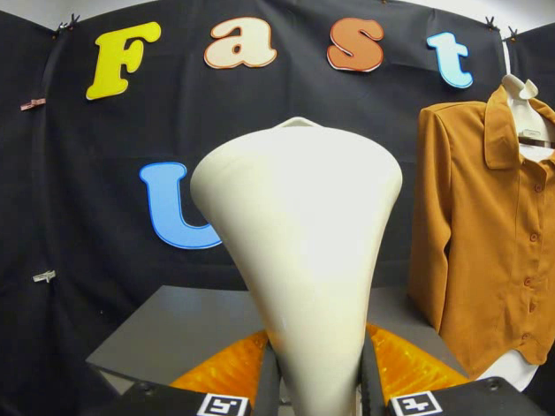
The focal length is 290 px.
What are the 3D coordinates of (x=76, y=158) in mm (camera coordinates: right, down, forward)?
(-724, -191, 831)

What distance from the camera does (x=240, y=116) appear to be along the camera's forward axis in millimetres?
863

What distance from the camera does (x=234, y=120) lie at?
86.3 cm

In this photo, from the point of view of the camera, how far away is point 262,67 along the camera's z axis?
0.837 meters

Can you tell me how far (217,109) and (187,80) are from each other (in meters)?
0.161

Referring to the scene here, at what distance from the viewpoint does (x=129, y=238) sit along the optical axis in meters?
0.897

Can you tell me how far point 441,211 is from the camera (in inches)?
15.21

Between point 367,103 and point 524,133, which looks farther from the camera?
point 367,103

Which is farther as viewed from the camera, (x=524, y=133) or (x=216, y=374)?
(x=524, y=133)

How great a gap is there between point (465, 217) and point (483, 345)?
0.300 meters

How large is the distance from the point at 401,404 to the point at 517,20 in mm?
1922

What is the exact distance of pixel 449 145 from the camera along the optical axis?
37.0 centimetres

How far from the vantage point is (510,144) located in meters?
0.336

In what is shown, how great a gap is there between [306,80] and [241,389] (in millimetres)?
953

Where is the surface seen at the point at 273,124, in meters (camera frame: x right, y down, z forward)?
(-0.018, -0.298, 0.876)

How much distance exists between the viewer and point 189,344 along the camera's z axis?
0.411 meters

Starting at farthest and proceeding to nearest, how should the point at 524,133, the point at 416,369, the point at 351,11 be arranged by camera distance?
the point at 351,11
the point at 524,133
the point at 416,369

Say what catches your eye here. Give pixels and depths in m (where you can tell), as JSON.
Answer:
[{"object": "hanger", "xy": [531, 129]}, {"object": "mustard-brown buttoned shirt", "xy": [500, 235], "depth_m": 0.369}, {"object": "grey table", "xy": [174, 333], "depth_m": 0.440}, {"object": "cream-white garment steamer", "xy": [300, 243]}]
